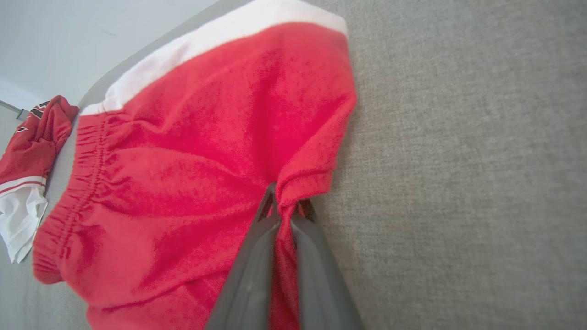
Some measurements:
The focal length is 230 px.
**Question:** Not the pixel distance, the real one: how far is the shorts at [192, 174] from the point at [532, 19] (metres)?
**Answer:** About 0.169 m.

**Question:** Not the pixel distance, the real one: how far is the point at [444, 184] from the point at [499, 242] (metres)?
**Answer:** About 0.025 m.

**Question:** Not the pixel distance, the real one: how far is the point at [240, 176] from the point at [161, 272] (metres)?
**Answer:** About 0.065 m.

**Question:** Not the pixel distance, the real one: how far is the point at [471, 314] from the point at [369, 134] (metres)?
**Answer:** About 0.075 m.

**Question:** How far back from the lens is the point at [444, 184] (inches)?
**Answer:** 3.2 in.

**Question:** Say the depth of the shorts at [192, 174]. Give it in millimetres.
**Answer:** 120 mm or so.

